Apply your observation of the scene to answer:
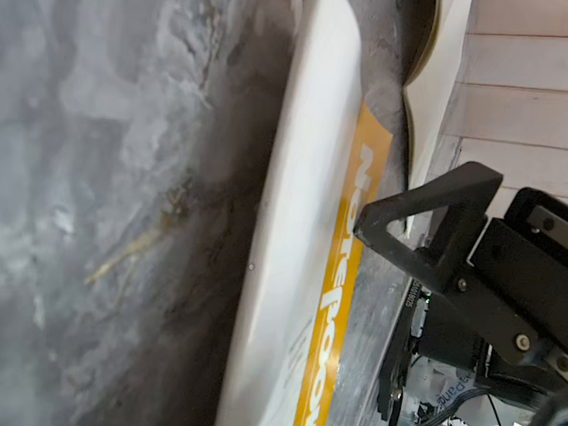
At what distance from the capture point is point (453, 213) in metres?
0.215

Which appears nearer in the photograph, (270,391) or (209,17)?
(209,17)

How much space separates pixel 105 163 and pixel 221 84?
31 mm

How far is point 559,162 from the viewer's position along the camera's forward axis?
62.7 cm

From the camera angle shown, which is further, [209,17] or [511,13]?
[511,13]

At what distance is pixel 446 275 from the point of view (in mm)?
226

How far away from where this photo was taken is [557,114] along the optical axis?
1.958 ft

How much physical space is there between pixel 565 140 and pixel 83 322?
69.5 cm

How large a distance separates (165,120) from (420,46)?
204 mm

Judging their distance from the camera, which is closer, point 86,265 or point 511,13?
point 86,265

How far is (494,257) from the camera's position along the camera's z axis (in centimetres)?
22.0

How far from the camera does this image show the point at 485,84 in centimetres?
61.7

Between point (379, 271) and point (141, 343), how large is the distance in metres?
0.207

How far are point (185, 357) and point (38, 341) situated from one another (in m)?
0.038

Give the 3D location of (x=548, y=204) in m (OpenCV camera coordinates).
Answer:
(0.127, -0.004, 0.212)

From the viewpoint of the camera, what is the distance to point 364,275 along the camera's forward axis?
233 mm

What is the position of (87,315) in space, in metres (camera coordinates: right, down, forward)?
(-0.030, 0.015, 0.067)

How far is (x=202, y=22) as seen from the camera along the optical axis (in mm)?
78

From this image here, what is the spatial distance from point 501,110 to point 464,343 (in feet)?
1.183

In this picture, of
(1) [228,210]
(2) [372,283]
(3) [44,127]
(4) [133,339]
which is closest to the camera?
(3) [44,127]

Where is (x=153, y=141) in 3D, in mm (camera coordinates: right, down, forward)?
(-22, -11, 73)

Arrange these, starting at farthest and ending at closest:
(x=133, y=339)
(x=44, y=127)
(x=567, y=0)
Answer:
(x=567, y=0)
(x=133, y=339)
(x=44, y=127)

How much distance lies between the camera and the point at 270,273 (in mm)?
95
